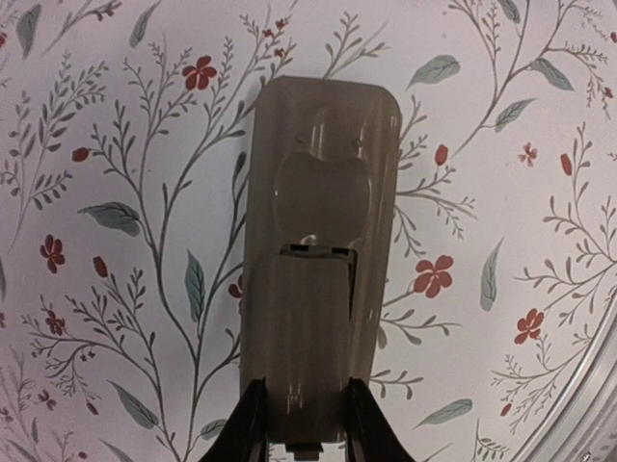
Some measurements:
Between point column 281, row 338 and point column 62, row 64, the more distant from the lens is point column 62, row 64.
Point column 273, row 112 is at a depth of 4 inches.
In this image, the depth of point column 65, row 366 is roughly 5 inches.
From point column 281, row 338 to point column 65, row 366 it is 5 inches.
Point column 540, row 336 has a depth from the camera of 5 inches.
